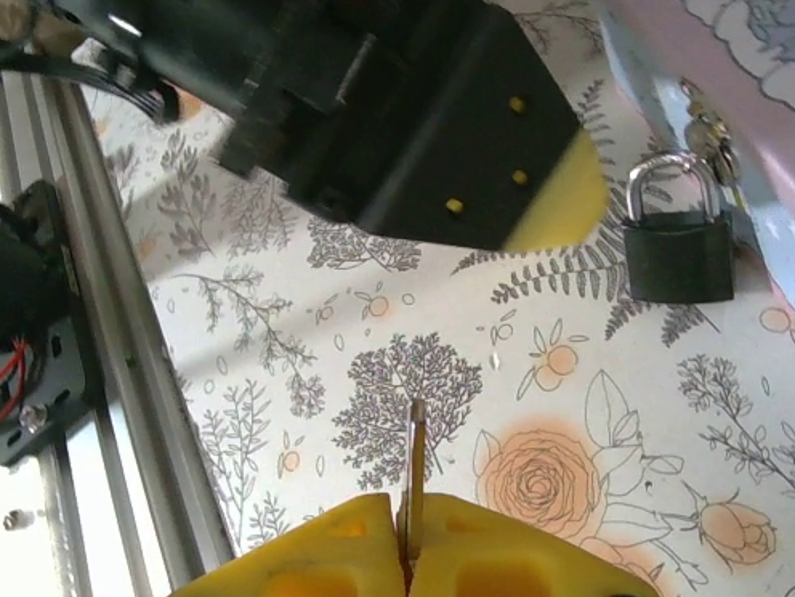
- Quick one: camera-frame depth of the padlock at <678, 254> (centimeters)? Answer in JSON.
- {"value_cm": 19.2}
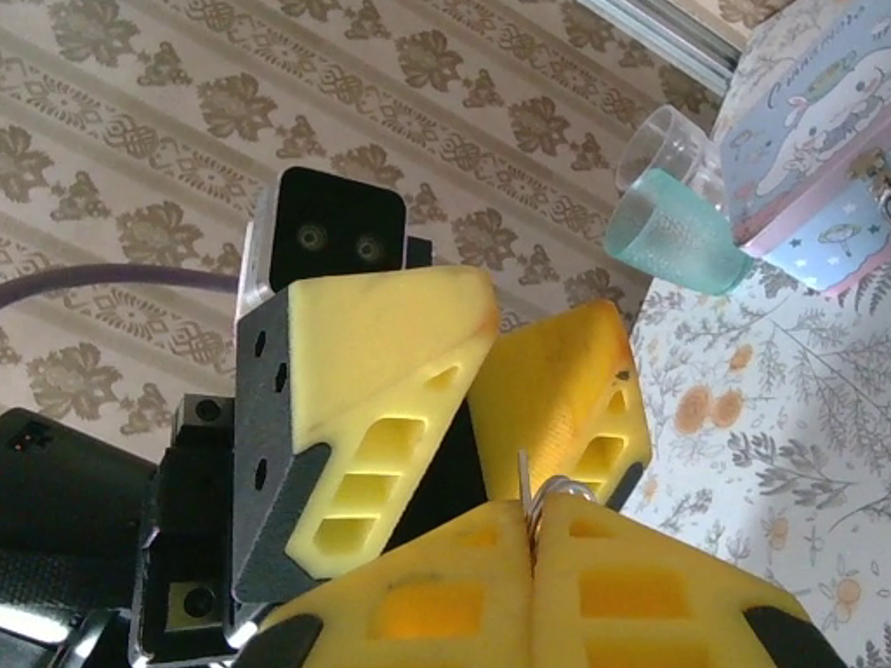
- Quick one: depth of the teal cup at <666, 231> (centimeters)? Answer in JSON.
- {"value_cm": 49.6}
